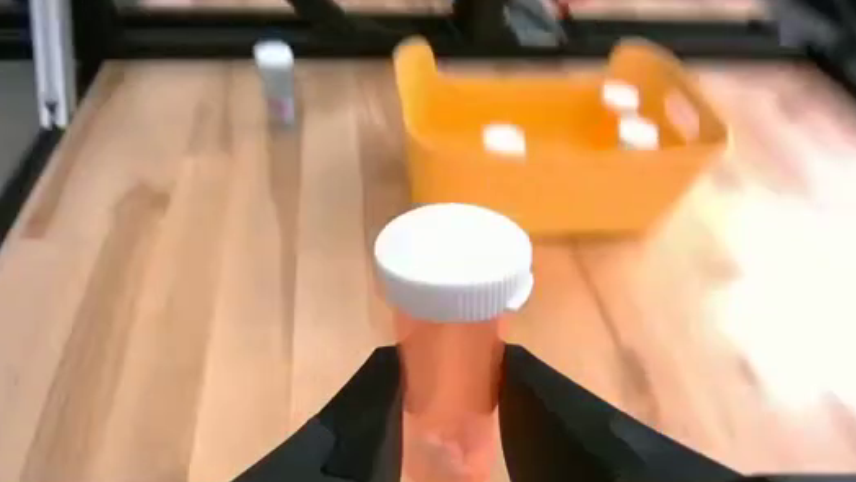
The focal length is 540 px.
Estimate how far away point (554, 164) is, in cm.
29.9
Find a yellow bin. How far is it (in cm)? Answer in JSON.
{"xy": [572, 183], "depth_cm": 31.5}
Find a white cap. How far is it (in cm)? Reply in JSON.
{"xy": [453, 249], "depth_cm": 8.6}
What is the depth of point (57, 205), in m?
0.361
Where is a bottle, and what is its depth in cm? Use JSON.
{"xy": [275, 59], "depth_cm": 39.4}
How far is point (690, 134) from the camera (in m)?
0.351
